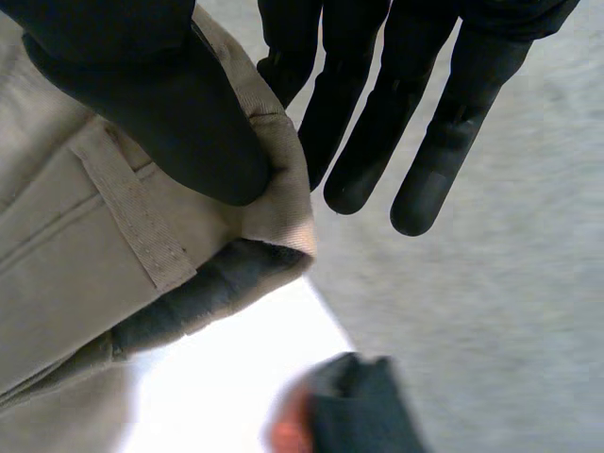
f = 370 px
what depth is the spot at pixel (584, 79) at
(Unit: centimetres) Approximately 60 cm.
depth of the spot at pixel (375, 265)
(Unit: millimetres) Approximately 760 mm.
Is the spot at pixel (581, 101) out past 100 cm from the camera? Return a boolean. False
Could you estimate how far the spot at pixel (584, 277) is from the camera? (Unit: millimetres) Approximately 652 mm.
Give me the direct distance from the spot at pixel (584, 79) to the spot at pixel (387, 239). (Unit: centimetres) Approximately 42 cm.
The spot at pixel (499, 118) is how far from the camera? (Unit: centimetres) Approximately 65 cm.
